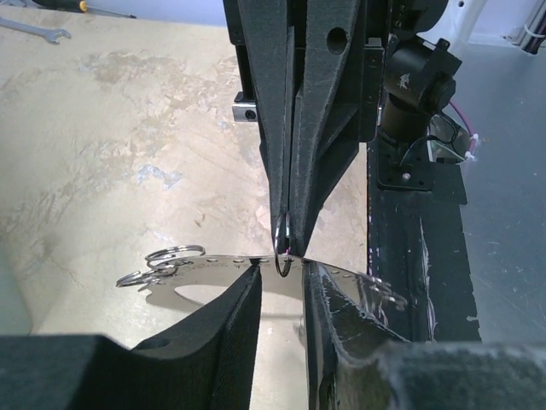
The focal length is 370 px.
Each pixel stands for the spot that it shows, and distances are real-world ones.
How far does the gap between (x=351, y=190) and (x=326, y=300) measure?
37.0cm

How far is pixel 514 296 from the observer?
14.37 inches

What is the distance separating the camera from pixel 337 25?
0.430 feet

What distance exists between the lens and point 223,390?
77mm

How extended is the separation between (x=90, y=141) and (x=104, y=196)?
0.330 feet

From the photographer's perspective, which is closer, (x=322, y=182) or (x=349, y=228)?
(x=322, y=182)

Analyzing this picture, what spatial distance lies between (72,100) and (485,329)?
616 mm

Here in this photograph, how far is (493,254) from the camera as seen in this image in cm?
39.3

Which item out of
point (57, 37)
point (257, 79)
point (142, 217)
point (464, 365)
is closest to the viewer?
point (464, 365)

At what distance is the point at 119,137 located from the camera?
516mm

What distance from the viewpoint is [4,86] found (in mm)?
580

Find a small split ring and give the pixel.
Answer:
(283, 246)

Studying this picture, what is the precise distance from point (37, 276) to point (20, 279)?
16 millimetres

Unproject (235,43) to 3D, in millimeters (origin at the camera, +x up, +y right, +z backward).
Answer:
(73, -17, -169)

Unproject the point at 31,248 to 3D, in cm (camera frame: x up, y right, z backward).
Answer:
(-4.7, -26.2, -42.2)

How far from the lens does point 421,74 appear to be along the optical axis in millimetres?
378

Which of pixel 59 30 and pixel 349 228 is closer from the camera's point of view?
pixel 349 228

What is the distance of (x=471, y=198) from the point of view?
1.440 feet
